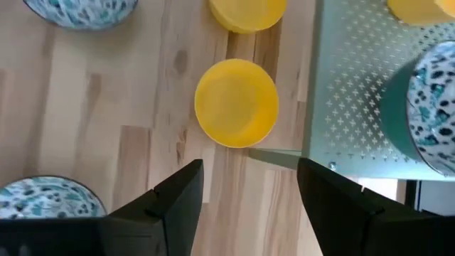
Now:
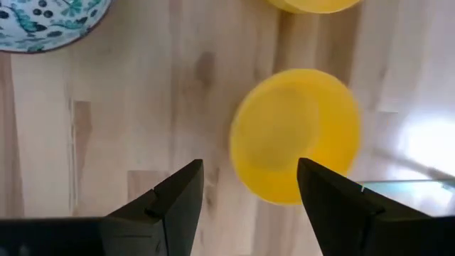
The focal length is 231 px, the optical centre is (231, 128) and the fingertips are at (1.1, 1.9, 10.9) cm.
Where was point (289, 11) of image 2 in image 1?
[235, 31]
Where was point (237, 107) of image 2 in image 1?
[198, 83]
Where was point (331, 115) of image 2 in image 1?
[262, 95]
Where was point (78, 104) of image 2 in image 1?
[93, 75]
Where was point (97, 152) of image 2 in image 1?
[102, 109]
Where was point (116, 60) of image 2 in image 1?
[122, 50]
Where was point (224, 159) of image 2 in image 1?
[191, 124]
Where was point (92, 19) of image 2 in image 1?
[117, 19]
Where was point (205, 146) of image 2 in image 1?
[177, 113]
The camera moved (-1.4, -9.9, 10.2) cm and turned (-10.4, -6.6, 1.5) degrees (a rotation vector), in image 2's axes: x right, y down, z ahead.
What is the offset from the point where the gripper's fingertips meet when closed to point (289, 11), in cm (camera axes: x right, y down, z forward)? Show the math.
Same point in image 1: (235, 31)
Lens distortion: small
Without the rotation = (235, 31) rotated by (10.4, 6.6, -1.5) degrees = (260, -25)
Disparity in y = -25 - 11 = -36 px
Pixels from centre = -25 - 128 = -153 px
Depth = (focal length × move down - pixels from centre × move ahead) / disparity = (231 × (-9.9) - (-153) × 10.2) / (-36) = (-2286.9 - (-1560.6)) / (-36) = -726.3 / (-36) = 20.2 cm
Right of the camera ≈ 5.2 cm
Down from the camera ≈ -10.3 cm
Offset = (right, down, depth) - fingertips = (5.2, -10.3, 20.2) - (1.1, 1.9, 10.9) = (4.1, -12.2, 9.3) cm
If I closed now, would that point be between the fingertips? no
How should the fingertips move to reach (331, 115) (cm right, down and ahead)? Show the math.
Same point in image 1: (262, 95)
Lens distortion: small
Without the rotation = (262, 95) rotated by (10.4, 6.6, -1.5) degrees = (290, 48)
Disparity in y = 48 - 115 = -67 px
Pixels from centre = 48 - 128 = -80 px
Depth = (focal length × move down - pixels from centre × move ahead) / disparity = (231 × (-9.9) - (-80) × 10.2) / (-67) = (-2286.9 - (-816)) / (-67) = -1470.9 / (-67) = 22.0 cm
Right of the camera = (x - centre x) × depth / focal length = (331 - 231) × 22.0 / 231 = 9.5 cm
Down from the camera = (y - centre y) × depth / focal length = (115 - 128) × 22.0 / 231 = -1.2 cm
Offset = (right, down, depth) - fingertips = (9.5, -1.2, 22.0) - (1.1, 1.9, 10.9) = (8.4, -3.1, 11.1) cm
If I closed now, would that point be between the fingertips? no
